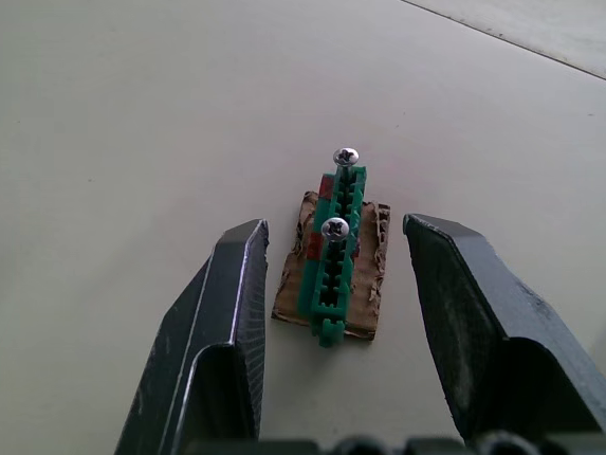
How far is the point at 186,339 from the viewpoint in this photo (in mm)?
62

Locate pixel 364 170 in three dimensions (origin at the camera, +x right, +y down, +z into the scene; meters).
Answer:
(0.017, -0.015, 0.113)

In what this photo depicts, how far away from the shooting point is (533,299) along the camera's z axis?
65 millimetres

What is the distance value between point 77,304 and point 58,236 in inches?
0.90

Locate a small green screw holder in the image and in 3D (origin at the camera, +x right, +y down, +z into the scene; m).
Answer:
(335, 255), at (0.008, 0.007, 0.101)

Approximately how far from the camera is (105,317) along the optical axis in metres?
0.103

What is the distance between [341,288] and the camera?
9.7cm

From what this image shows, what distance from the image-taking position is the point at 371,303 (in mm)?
104

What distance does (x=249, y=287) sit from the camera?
7.4 centimetres

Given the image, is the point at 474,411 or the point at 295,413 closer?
the point at 474,411

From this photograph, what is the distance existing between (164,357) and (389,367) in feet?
0.185

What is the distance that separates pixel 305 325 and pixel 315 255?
0.018 meters

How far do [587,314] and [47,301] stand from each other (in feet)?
0.442

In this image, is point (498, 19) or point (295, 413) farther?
point (498, 19)

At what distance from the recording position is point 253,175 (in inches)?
5.00

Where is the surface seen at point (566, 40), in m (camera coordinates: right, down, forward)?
(0.104, -0.074, 0.163)

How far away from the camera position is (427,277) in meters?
0.092

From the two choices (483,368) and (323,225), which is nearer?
(483,368)
